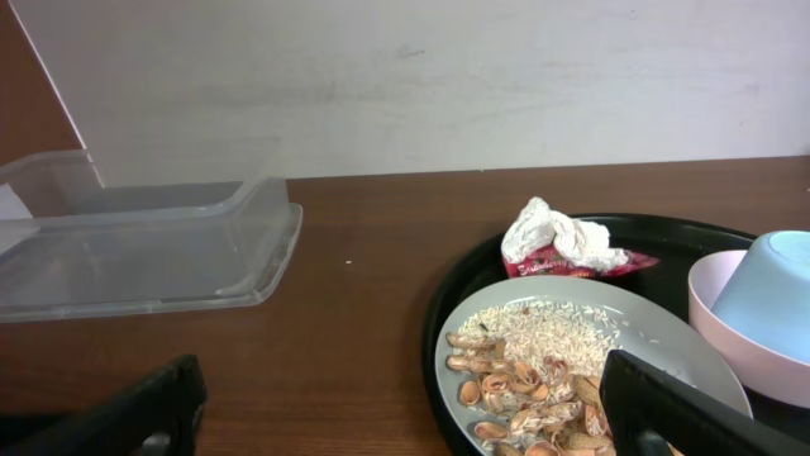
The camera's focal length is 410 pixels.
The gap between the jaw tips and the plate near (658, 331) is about 11 inches.
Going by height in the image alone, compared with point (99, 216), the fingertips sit lower.
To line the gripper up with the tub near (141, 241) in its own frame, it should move 9 inches left and 4 inches down.
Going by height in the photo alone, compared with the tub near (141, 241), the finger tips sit lower.
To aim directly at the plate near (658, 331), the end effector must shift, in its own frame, down.
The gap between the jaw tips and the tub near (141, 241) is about 14 inches.
